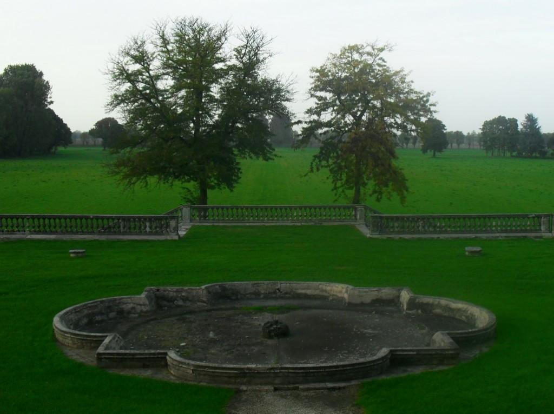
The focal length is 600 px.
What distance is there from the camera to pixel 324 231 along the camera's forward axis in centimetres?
3030

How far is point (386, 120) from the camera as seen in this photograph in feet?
122

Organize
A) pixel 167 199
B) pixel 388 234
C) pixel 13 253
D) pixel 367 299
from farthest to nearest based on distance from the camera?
pixel 167 199 > pixel 388 234 > pixel 13 253 > pixel 367 299

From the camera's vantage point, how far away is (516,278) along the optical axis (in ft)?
64.2

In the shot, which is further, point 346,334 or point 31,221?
point 31,221

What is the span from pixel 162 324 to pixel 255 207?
17.9m

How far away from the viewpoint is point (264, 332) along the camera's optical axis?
13992 millimetres

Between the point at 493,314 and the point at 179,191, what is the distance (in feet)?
158

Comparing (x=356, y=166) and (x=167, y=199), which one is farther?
(x=167, y=199)

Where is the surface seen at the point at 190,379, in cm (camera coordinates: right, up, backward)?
(-162, -323, -1130)

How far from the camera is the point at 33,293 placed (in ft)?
58.5

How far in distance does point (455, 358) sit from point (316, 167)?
2714 centimetres

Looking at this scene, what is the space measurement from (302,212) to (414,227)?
6778 millimetres

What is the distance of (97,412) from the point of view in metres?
9.75

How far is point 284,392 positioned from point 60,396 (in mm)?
3882

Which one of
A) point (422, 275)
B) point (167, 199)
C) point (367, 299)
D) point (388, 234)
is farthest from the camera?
point (167, 199)

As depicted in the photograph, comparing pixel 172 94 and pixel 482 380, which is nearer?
pixel 482 380

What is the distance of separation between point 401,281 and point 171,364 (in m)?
9.68

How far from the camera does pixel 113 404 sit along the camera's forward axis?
10.1m

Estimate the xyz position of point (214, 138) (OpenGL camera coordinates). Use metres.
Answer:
(-3.80, 4.16, -36.66)

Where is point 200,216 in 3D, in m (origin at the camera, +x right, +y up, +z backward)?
(-4.10, -0.51, -32.50)

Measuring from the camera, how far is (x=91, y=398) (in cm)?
1037

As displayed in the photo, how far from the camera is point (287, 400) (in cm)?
1050
